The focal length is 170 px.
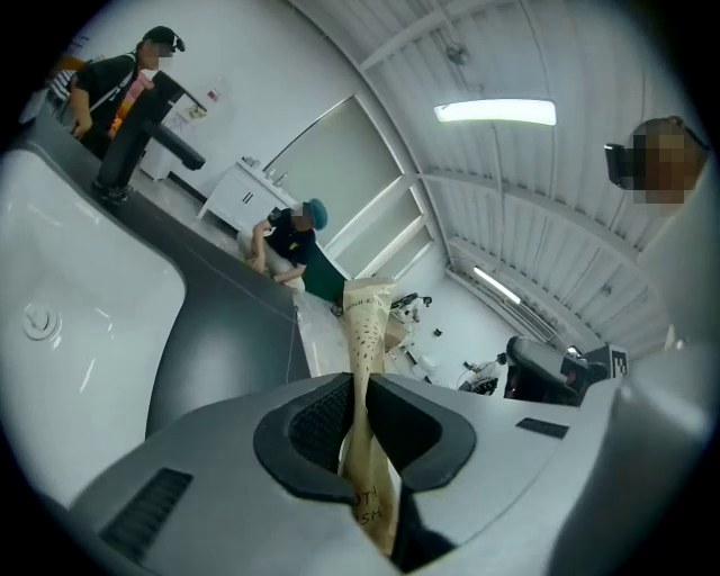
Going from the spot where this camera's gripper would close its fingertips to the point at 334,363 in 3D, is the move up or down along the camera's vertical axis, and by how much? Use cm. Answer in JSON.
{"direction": "down", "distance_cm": 75.2}

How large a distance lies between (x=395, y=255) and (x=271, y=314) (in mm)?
3741

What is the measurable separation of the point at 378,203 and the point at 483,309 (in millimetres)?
3656

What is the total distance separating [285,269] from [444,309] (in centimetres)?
425.8

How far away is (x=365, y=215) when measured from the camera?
9.525 feet

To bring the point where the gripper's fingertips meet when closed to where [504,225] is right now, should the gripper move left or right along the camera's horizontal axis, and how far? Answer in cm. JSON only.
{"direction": "right", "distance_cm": 227.0}

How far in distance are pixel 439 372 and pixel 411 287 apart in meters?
2.334

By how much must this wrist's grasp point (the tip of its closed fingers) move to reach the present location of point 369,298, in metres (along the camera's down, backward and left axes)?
(-0.045, -0.017, 0.001)

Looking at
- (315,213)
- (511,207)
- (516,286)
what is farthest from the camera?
(516,286)

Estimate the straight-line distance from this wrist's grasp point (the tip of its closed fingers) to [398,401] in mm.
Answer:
33

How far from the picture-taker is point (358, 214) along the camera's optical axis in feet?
9.651

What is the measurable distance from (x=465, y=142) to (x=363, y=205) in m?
1.882

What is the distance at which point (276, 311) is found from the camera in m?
0.309

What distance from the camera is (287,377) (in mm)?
216

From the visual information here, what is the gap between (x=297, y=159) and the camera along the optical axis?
2.028 m

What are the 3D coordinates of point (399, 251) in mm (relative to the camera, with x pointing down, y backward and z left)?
(-835, -3799, -899)

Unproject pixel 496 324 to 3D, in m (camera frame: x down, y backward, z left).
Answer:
(0.915, -3.490, -3.353)

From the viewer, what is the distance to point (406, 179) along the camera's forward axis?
278.7 centimetres

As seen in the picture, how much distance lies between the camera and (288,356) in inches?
9.84

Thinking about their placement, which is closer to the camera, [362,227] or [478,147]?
[478,147]

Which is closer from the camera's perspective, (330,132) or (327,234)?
(330,132)

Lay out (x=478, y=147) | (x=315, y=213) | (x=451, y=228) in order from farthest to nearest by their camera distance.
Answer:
1. (x=451, y=228)
2. (x=478, y=147)
3. (x=315, y=213)

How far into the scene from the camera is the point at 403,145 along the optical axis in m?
2.411

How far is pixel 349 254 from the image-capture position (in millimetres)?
3293

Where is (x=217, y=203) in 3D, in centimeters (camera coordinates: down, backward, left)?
(-92.5, -141.1, 156.1)

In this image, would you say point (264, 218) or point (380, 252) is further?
point (380, 252)

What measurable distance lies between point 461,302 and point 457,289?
1.282 ft
